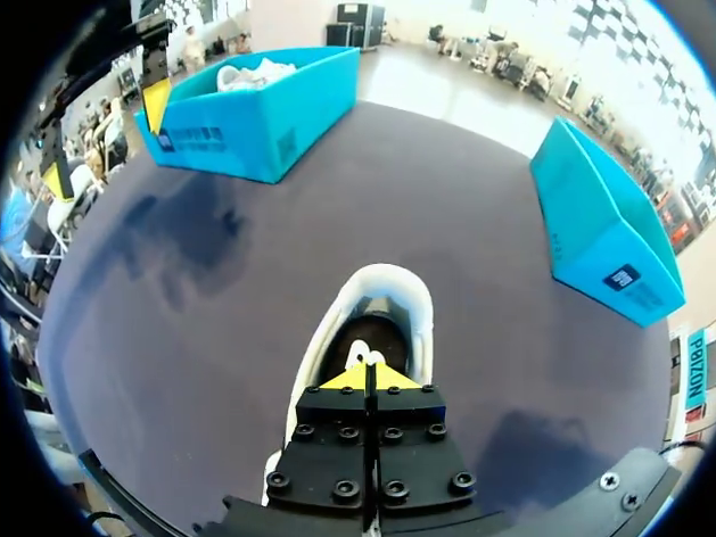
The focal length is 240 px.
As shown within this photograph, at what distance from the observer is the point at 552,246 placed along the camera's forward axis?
0.27 m

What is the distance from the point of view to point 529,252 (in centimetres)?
27.3

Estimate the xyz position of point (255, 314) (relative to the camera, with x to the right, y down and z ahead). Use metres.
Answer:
(-0.102, 0.045, 0.220)

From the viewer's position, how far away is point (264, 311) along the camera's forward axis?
8.75 inches

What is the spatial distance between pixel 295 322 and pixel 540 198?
441 mm

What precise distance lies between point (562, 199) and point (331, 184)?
34.9 centimetres

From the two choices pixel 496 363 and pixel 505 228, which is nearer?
pixel 496 363

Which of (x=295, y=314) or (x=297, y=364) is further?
(x=295, y=314)

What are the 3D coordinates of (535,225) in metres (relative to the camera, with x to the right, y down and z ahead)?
(0.278, -0.070, 0.299)

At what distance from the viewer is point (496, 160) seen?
1.226 ft

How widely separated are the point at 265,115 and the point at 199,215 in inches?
6.49

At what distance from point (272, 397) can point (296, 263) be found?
0.452ft

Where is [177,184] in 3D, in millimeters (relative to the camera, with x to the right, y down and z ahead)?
(-319, -148, 313)

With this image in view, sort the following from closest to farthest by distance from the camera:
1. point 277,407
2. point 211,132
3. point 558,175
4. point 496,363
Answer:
point 277,407, point 496,363, point 211,132, point 558,175

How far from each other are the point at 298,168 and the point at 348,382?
314mm

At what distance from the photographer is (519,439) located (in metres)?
0.16

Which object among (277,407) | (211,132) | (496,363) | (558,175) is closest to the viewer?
(277,407)

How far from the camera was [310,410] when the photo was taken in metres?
0.07

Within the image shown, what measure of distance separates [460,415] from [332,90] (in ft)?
1.58

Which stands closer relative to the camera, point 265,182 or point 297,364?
point 297,364

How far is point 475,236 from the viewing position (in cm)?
27.8

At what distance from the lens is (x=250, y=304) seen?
0.23 metres

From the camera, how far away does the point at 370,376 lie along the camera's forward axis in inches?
3.89
